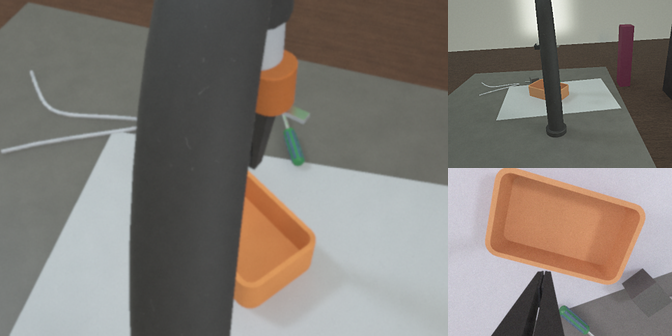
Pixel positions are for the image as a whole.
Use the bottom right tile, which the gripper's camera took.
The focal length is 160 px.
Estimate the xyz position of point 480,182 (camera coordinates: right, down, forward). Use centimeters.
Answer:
(-13.6, -11.9, 27.0)

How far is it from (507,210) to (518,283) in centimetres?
15.0

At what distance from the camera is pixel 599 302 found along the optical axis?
35.7cm

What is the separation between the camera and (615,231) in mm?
293

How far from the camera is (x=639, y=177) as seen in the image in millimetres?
260

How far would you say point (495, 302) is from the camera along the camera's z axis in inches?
14.21

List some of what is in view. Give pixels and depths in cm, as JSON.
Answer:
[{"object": "screwdriver", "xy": [578, 323], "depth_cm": 34.9}, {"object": "cube", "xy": [646, 293], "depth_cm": 28.2}, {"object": "bin", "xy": [561, 226], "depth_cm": 29.2}]

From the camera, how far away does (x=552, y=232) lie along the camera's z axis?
297mm

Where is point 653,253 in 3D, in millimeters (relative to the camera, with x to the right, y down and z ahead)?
(178, 1, 309)

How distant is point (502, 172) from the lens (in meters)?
0.209

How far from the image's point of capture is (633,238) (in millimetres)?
238

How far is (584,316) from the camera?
371 mm

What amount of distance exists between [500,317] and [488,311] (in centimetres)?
2.8
